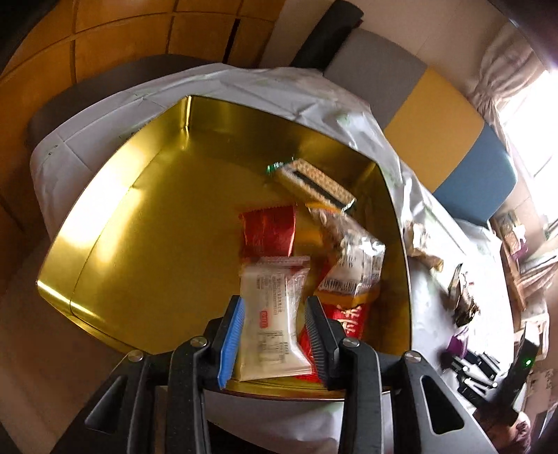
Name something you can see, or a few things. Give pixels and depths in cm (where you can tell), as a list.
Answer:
- white snack packet [272,314]: 12.8 cm
- panelled wooden wall [115,38]
- cluttered ledge [520,241]
- curtained window [523,91]

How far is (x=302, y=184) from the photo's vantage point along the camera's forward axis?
224 millimetres

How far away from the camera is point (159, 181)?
19.5cm

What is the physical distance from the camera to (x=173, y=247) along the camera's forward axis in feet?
0.553

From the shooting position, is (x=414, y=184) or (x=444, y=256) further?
(x=414, y=184)

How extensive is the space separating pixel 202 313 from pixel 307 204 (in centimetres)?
13.2

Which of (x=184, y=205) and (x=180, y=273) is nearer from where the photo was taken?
(x=180, y=273)

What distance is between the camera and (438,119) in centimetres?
61.2

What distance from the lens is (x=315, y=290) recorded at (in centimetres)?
17.1

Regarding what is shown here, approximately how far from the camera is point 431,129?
655mm

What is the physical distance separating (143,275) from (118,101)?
0.351m

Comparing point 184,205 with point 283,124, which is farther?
point 283,124

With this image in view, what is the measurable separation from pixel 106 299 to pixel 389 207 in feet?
0.956

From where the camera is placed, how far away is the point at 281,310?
128 mm

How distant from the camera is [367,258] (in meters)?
0.166

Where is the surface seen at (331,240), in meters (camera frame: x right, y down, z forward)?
(0.048, -0.003, 0.175)

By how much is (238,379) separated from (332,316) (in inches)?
3.43

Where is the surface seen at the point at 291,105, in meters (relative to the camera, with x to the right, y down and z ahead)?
(0.035, -0.275, 0.364)
